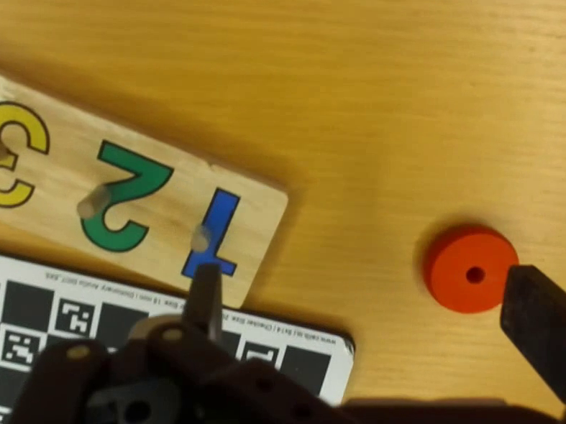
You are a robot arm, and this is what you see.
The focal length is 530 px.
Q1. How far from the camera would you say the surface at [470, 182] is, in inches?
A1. 8.4 inches.

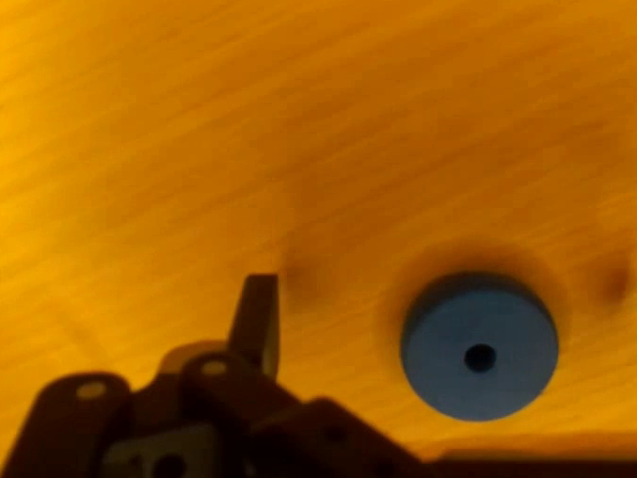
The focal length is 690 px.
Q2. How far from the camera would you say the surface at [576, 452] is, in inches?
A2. 7.6 inches.

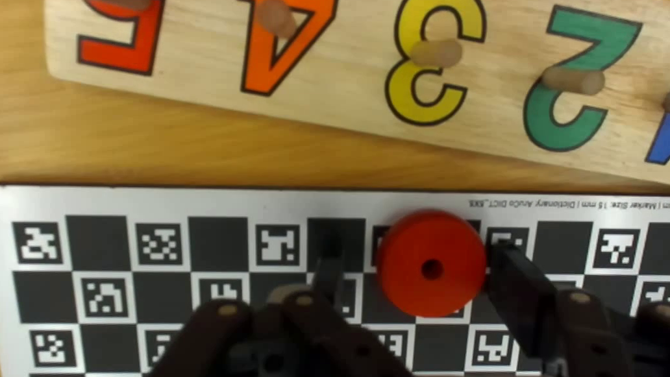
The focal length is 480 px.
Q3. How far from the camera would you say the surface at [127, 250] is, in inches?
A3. 6.4 inches.

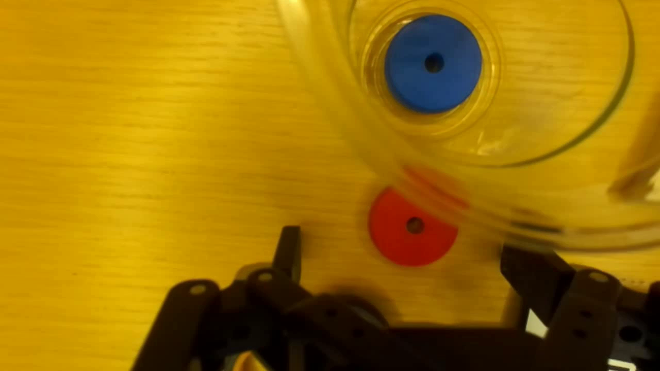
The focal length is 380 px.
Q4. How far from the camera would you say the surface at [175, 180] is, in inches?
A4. 6.2 inches.

